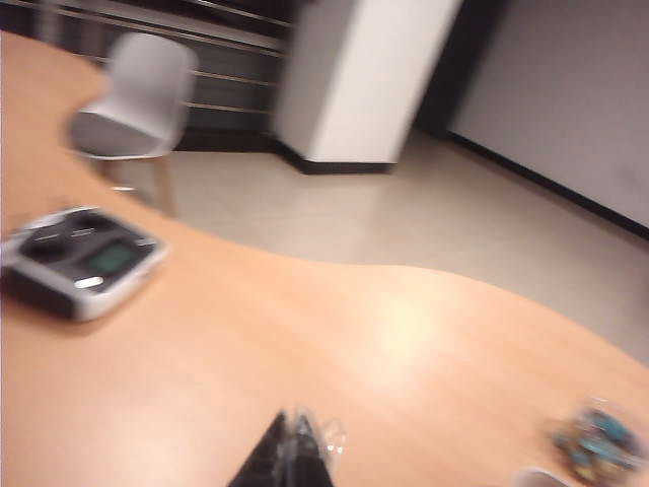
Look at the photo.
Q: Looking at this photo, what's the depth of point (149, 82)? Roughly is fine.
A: 184 centimeters
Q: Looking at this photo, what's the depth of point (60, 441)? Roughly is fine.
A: 42 centimeters
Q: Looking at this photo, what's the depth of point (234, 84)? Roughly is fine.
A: 323 centimeters
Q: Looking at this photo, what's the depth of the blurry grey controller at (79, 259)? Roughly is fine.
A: 57 centimeters
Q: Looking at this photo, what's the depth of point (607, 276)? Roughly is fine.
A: 327 centimeters
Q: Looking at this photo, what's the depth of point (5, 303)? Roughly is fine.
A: 54 centimeters
